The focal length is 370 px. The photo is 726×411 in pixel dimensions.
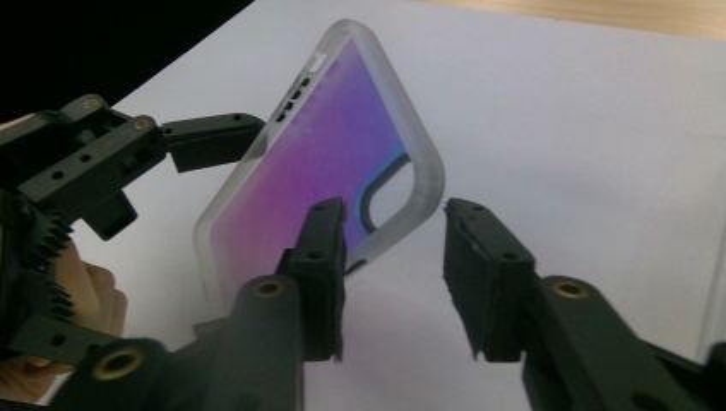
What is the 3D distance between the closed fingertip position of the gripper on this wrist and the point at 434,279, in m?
0.118

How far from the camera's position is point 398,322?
20.9 centimetres

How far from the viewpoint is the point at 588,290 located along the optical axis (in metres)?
0.069

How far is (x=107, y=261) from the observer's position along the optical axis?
0.291 meters

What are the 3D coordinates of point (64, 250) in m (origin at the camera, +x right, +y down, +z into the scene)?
(-0.112, 0.017, 0.138)

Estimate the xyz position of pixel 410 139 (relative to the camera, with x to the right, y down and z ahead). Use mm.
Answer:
(13, -17, 98)

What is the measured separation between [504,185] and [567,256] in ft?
0.196

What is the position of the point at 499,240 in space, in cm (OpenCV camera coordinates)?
(2.9, 0.8, 7.9)

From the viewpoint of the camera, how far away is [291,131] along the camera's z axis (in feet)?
0.484

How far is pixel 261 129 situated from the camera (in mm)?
161

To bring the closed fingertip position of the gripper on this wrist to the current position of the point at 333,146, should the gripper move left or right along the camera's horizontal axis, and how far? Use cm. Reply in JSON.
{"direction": "left", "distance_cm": 1.9}

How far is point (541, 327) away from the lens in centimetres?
6.5

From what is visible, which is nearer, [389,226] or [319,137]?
[389,226]

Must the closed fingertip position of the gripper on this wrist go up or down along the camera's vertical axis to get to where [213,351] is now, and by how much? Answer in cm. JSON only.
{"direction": "down", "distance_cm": 1.7}

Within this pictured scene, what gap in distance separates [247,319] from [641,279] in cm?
21.2

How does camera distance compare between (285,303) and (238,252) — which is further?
(238,252)

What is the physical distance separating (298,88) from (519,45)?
0.266 m

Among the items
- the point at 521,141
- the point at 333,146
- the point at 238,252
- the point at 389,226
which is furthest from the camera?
the point at 521,141

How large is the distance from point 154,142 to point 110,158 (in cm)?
1.8

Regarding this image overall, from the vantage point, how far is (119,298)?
177mm

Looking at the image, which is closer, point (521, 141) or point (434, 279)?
point (434, 279)

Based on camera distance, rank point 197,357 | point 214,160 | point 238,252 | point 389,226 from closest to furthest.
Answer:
point 197,357 → point 389,226 → point 214,160 → point 238,252

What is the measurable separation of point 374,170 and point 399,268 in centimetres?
12.5

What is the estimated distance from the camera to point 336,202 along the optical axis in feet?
0.386

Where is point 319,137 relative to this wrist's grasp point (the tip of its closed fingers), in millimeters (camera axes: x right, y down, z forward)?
(-24, -31, 22)

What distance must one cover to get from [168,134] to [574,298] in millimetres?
145

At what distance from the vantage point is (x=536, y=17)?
0.347 metres
